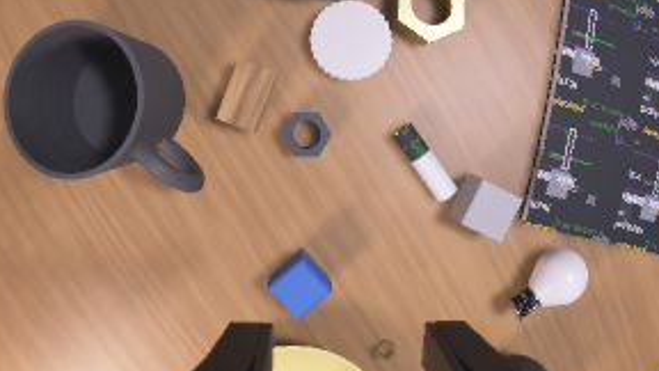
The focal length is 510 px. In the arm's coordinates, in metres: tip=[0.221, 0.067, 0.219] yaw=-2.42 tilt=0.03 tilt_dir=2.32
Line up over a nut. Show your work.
Nut: pixel (305, 150)
Going straight down, the gripper lands at: (322, 197)
Gap right in the picture ≈ -0.010 m
Gap up in the picture ≈ 0.029 m
Picture right, in the arm's axes = (cos(yaw), sin(yaw)) = (cos(-2.42), sin(-2.42)) = (-0.751, -0.661)
Picture up, in the arm's axes = (-sin(yaw), cos(yaw)) = (0.661, -0.751)
Move = gap right × picture right + gap up × picture up = -0.010 × (-0.751, -0.661) + 0.029 × (0.661, -0.751) = (0.027, -0.015) m
New position = tip + move = (0.221, 0.067) + (0.027, -0.015) = (0.248, 0.052) m
Length of the move = √(0.027² + (-0.015)²) = 0.031 m
Already lined up (within 0.02 m)? 0.031 ≥ 0.02, so no
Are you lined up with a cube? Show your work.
Cube: pixel (300, 285)
Going straight down, the gripper lands at: (322, 197)
Gap right in the picture ≈ -0.013 m
Gap up in the picture ≈ -0.048 m
Picture right, in the arm's axes = (cos(yaw), sin(yaw)) = (cos(-2.42), sin(-2.42)) = (-0.751, -0.661)
Picture up, in the arm's axes = (-sin(yaw), cos(yaw)) = (0.661, -0.751)
Move = gap right × picture right + gap up × picture up = -0.013 × (-0.751, -0.661) + (-0.048) × (0.661, -0.751) = (-0.022, 0.045) m
New position = tip + move = (0.221, 0.067) + (-0.022, 0.045) = (0.199, 0.112) m
Length of the move = √((-0.022)² + 0.045²) = 0.050 m
Lined up (within 0.02 m)? 0.050 ≥ 0.02, so no
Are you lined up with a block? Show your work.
Block: pixel (248, 95)
Going straight down, the gripper lands at: (322, 197)
Gap right in the picture ≈ -0.042 m
Gap up in the picture ≈ 0.061 m
Picture right, in the arm's axes = (cos(yaw), sin(yaw)) = (cos(-2.42), sin(-2.42)) = (-0.751, -0.661)
Picture up, in the arm's axes = (-sin(yaw), cos(yaw)) = (0.661, -0.751)
Move = gap right × picture right + gap up × picture up = -0.042 × (-0.751, -0.661) + 0.061 × (0.661, -0.751) = (0.072, -0.018) m
New position = tip + move = (0.221, 0.067) + (0.072, -0.018) = (0.293, 0.049) m
Length of the move = √(0.072² + (-0.018)²) = 0.074 m
Lined up (within 0.02 m)? 0.074 ≥ 0.02, so no
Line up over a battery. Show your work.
Battery: pixel (424, 161)
Going straight down, the gripper lands at: (322, 197)
Gap right in the picture ≈ 0.059 m
Gap up in the picture ≈ 0.024 m
Picture right, in the arm's axes = (cos(yaw), sin(yaw)) = (cos(-2.42), sin(-2.42)) = (-0.751, -0.661)
Picture up, in the arm's axes = (-sin(yaw), cos(yaw)) = (0.661, -0.751)
Move = gap right × picture right + gap up × picture up = 0.059 × (-0.751, -0.661) + 0.024 × (0.661, -0.751) = (-0.028, -0.057) m
New position = tip + move = (0.221, 0.067) + (-0.028, -0.057) = (0.193, 0.010) m
Length of the move = √((-0.028)² + (-0.057)²) = 0.064 m
Already lined up (within 0.02 m)? 0.064 ≥ 0.02, so no
